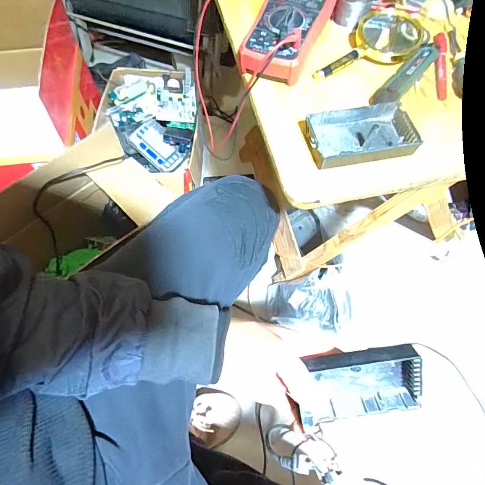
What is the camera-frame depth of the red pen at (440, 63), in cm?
48.8
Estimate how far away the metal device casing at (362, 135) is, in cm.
41.3
